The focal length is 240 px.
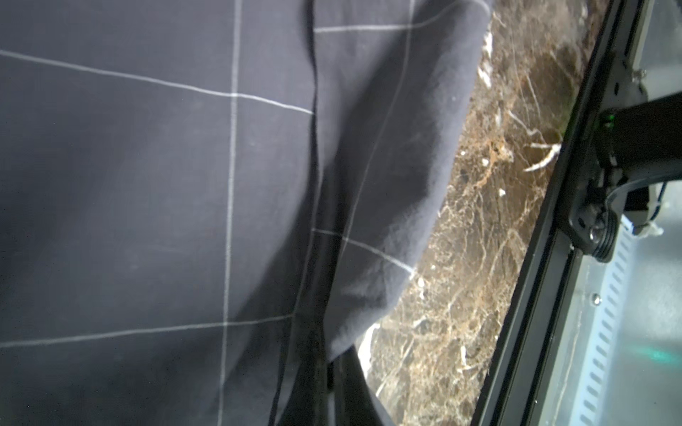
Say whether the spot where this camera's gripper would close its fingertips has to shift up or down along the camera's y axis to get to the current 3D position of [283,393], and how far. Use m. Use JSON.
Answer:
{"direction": "down", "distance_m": 0.031}

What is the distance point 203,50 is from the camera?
0.10 metres

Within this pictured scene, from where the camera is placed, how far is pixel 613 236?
20.6 centimetres

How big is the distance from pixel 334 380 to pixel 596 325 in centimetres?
28.2

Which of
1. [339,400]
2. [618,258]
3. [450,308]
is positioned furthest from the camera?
[618,258]

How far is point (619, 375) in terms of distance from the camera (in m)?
0.22

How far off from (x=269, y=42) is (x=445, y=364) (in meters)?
0.20

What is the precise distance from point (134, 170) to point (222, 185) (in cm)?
2.9

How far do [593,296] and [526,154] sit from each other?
140 millimetres

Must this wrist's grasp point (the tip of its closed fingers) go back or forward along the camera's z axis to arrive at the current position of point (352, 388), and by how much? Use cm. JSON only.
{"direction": "back", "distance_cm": 3.1}

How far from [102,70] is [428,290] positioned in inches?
7.28

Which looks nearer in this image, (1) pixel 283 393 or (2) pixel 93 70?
(2) pixel 93 70

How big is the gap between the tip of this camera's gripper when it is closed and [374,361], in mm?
56

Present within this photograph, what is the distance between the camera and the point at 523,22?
0.692 feet

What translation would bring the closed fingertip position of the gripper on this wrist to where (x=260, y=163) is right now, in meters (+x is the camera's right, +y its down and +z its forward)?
(-0.032, -0.068, 0.005)

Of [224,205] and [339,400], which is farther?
[224,205]

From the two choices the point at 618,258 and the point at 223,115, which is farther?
the point at 618,258

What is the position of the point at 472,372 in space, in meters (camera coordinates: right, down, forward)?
(0.092, 0.105, 0.162)

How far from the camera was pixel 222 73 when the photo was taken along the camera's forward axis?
9.6 cm

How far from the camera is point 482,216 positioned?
17.6 cm

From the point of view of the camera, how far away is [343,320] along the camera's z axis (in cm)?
9.1

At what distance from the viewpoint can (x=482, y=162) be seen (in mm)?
180

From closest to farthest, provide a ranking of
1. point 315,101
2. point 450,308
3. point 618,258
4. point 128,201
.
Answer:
point 128,201, point 315,101, point 450,308, point 618,258

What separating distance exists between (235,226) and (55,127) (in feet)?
0.21

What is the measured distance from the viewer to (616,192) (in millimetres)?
213

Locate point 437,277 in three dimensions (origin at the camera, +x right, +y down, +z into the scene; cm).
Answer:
(6.6, 4.2, 15.7)

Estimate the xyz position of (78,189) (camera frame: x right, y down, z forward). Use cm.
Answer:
(-8.8, -0.6, 8.1)
